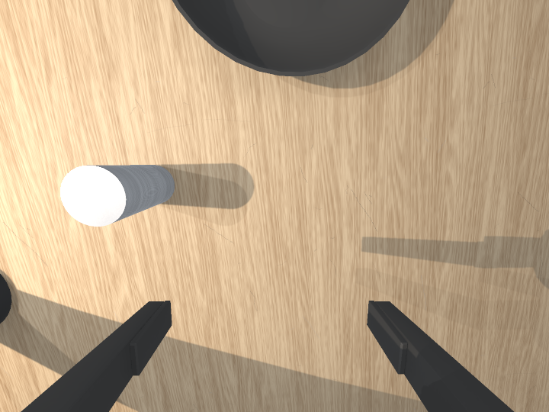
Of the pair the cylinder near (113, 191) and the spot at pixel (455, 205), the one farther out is the spot at pixel (455, 205).
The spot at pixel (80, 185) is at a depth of 0.14 m.
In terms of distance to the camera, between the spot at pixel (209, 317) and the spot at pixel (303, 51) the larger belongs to the spot at pixel (209, 317).
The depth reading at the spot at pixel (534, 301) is 0.28 m.
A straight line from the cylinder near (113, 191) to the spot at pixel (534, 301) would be 0.47 m long.
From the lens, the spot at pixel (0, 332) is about 0.24 m away.
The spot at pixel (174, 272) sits 0.24 m from the camera.
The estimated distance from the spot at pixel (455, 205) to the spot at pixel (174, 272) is 0.32 m.
